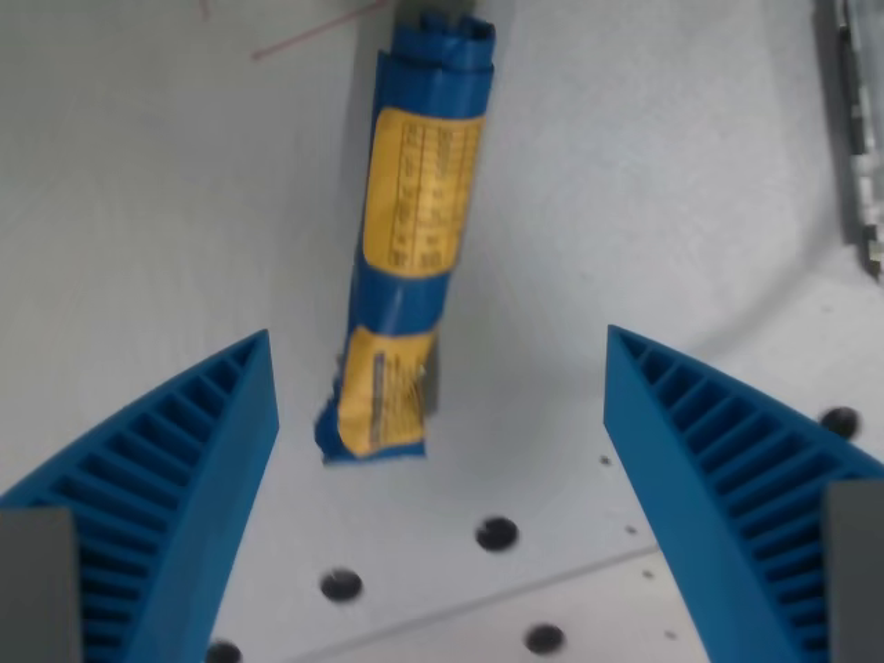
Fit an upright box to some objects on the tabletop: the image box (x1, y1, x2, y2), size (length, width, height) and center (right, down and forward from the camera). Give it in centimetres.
1. blue rolled plastic wrapper: [315, 12, 496, 463], [15.0, 3.6, 3.7], [-1.3, -2.5, 27.6] cm

